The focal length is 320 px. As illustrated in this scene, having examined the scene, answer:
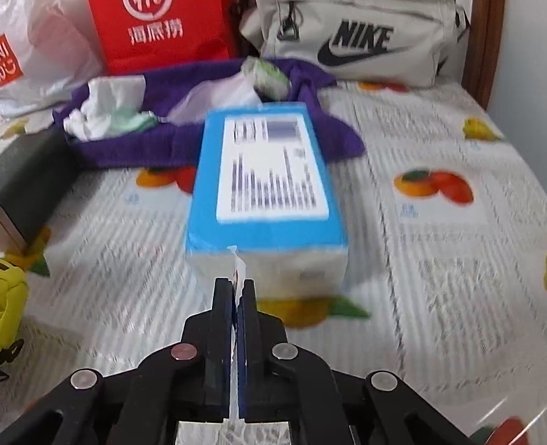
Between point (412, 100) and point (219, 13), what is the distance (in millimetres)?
313

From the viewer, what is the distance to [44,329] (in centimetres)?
17.9

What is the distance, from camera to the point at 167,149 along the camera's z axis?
28.9 cm

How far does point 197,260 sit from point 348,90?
1.210 ft

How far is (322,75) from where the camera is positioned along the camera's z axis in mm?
416

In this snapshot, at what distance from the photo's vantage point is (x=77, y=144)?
0.922ft

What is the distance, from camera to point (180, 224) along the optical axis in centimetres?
25.3

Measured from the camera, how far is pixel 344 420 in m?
0.053

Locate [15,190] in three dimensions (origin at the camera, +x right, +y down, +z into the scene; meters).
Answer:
(-0.221, -0.026, 0.207)

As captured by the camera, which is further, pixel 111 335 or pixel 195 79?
pixel 195 79

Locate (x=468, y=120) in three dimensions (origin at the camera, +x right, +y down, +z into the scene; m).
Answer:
(0.282, -0.137, 0.376)

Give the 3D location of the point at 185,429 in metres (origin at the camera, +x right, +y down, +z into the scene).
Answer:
(-0.044, 0.115, 0.144)

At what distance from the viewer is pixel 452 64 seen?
1.785 ft

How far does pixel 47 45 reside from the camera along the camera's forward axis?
361 mm

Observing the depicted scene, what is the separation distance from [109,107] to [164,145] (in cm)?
12.9

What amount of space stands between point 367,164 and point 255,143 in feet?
0.436

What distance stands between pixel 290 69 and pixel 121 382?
42.6 centimetres

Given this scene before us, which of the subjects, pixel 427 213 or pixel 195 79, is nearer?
pixel 427 213

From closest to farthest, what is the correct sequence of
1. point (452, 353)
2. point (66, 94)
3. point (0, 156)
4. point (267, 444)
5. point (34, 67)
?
point (267, 444) → point (452, 353) → point (0, 156) → point (34, 67) → point (66, 94)

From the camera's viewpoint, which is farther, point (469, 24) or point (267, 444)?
point (469, 24)

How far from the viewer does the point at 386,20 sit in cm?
37.8

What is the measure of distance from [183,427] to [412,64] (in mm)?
516

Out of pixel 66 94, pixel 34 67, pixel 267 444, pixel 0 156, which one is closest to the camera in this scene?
pixel 267 444
